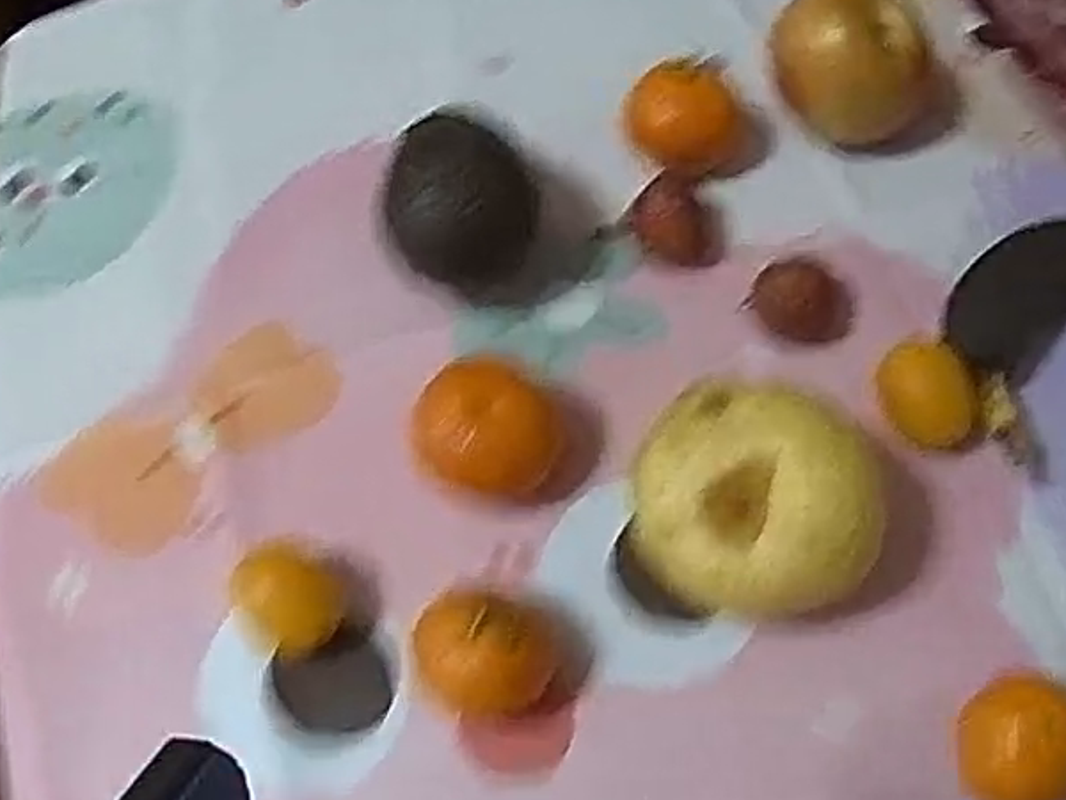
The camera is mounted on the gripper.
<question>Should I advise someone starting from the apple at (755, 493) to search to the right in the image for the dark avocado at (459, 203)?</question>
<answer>No</answer>
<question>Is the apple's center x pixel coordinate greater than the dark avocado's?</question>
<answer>Yes</answer>
